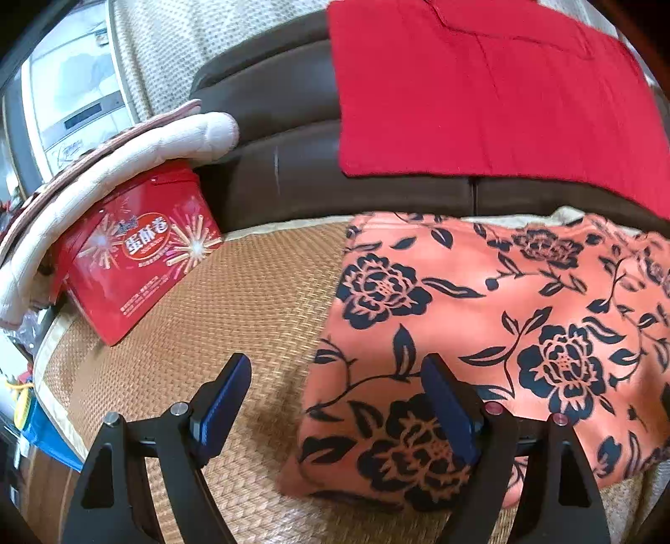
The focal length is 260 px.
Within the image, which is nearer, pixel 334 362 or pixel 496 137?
pixel 334 362

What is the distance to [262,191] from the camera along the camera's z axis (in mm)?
494

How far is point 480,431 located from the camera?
6.1 cm

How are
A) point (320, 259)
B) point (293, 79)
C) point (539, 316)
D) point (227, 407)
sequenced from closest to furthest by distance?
point (227, 407)
point (539, 316)
point (320, 259)
point (293, 79)

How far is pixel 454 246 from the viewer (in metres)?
0.21

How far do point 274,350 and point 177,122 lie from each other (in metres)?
0.40

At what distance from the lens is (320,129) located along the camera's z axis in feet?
1.44

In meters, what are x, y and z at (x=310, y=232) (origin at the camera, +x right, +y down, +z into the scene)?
(-0.033, -0.078, 0.377)

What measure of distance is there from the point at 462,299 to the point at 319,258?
17.6cm

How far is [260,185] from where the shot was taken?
0.49 meters

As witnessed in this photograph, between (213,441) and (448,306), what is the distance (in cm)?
16.6

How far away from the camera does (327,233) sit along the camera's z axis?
14.05 inches

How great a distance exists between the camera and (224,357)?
0.733 feet

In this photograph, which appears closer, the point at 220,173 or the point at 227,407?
the point at 227,407

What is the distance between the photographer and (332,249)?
312 millimetres

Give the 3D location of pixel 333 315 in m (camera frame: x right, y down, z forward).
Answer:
(0.001, 0.023, 0.197)

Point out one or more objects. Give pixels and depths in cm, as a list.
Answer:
- red cloth (481, 96): 30.6 cm
- soft orange cloth (502, 318): 15.5 cm
- bumpy woven mat (234, 301): 29.3 cm
- shiny red box (135, 255): 31.5 cm

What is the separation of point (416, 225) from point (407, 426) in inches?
7.29
